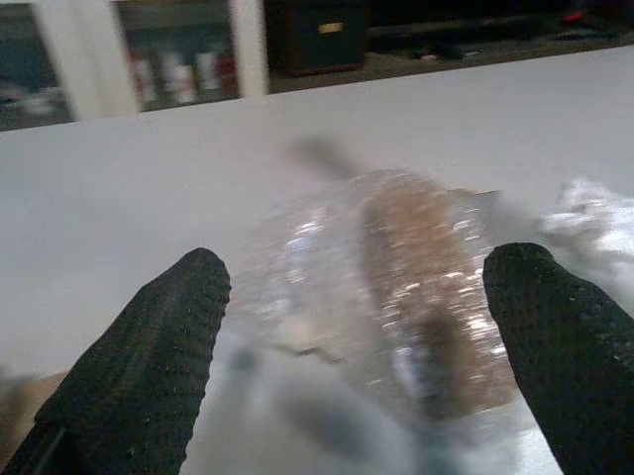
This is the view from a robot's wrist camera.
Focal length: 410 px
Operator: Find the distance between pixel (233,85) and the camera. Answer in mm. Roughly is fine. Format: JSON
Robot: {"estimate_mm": 925}
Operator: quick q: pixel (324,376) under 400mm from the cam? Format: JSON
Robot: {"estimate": true}
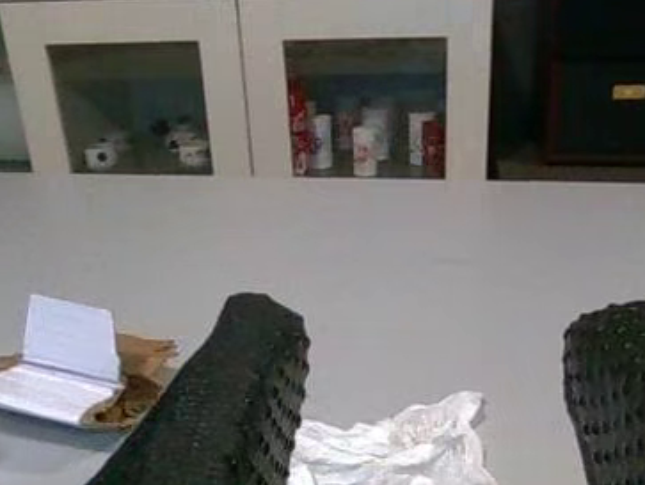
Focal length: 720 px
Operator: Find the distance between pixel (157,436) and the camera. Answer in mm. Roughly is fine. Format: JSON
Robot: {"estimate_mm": 69}
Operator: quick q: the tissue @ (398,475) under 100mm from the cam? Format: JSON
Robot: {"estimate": false}
